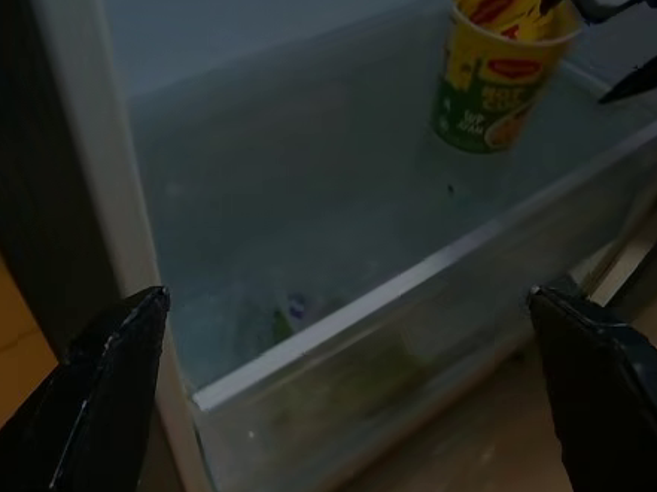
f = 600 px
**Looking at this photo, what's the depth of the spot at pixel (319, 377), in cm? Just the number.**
37.7

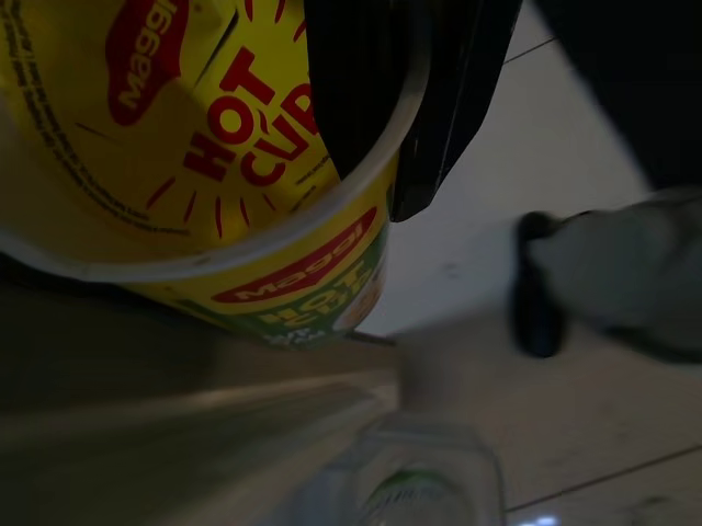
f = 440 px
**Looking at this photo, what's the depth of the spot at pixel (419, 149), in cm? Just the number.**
7.5

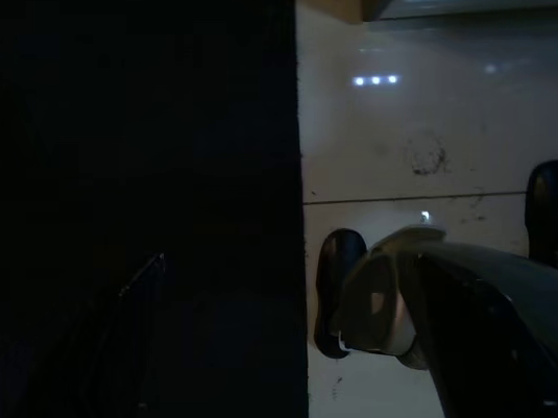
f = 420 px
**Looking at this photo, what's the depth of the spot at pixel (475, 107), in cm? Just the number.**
62.0

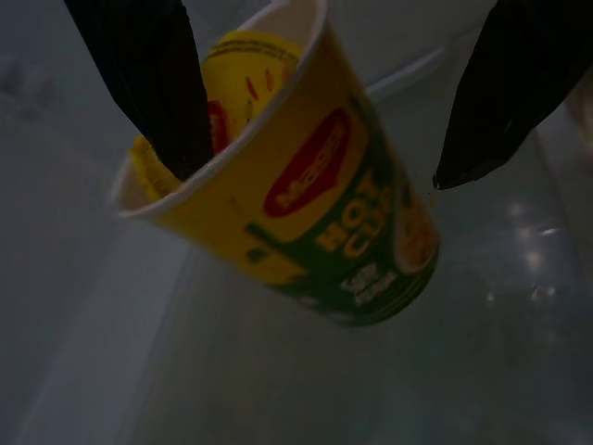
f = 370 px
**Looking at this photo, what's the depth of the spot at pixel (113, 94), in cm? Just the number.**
7.2

